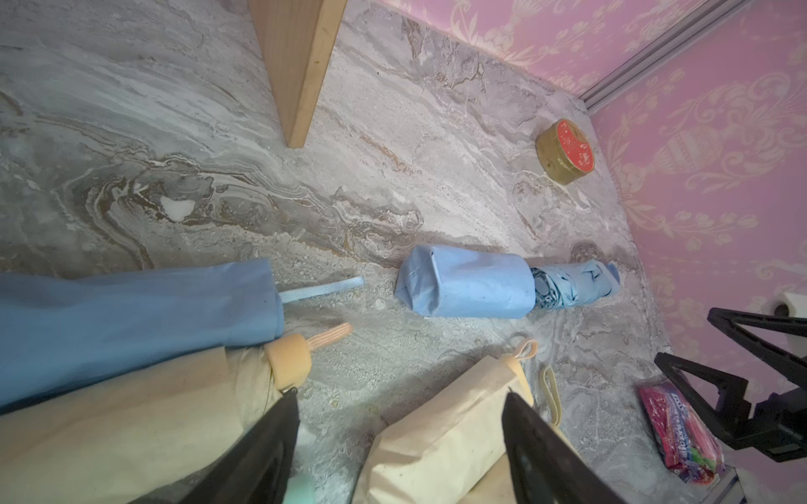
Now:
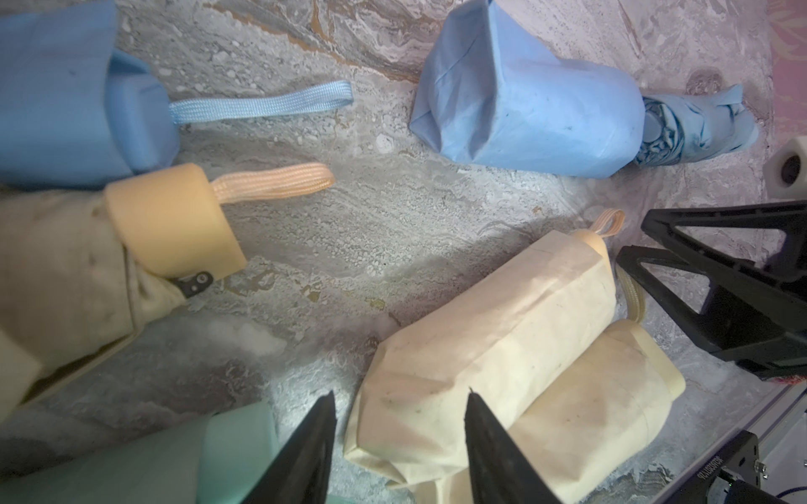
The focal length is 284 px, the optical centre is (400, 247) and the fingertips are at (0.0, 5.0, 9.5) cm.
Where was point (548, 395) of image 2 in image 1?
[488, 477]
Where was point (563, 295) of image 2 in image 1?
[490, 401]
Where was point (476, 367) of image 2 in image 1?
[434, 447]
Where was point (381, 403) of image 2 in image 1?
[379, 469]
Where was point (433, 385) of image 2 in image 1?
[409, 458]
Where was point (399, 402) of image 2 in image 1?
[389, 468]
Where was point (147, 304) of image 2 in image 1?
[271, 404]
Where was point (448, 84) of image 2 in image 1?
[415, 277]
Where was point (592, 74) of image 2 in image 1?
[494, 267]
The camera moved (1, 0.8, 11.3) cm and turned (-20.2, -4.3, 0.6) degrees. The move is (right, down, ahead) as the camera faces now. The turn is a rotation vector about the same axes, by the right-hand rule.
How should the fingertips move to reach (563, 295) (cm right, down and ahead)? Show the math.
In image 1: (490, 401)
Lens distortion: small
Corrected for the turn = (490, 401) rotated by (20.2, 4.3, -0.6) degrees = (503, 290)
Parallax in x = 503 - 563 = -60 px
Pixels from centre = 503 - 400 = 103 px
Depth = (focal length * move right - pixels from centre * move ahead) / parallax = (284 * 1 - 103 * 11.3) / (-60) = (284 - 1163.9) / (-60) = -879.9 / (-60) = 14.7 cm
Right of the camera ~ 8.5 cm
Down from the camera ~ 2.3 cm
From the fingertips = (right, down, depth) - fingertips = (8.5, 2.3, 14.7) - (0.0, 5.0, 9.5) = (8.5, -2.7, 5.2) cm
Is that point where the fingertips would close? no
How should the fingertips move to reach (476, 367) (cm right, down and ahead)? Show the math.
In image 1: (434, 447)
Lens distortion: small, but non-square pixels can throw off triangulation
Depth by eye ~ 12.2 cm
Right of the camera ~ 3.3 cm
Down from the camera ~ 4.8 cm
From the fingertips = (right, down, depth) - fingertips = (3.3, 4.8, 12.2) - (0.0, 5.0, 9.5) = (3.3, -0.2, 2.7) cm
Is that point where the fingertips would close? no
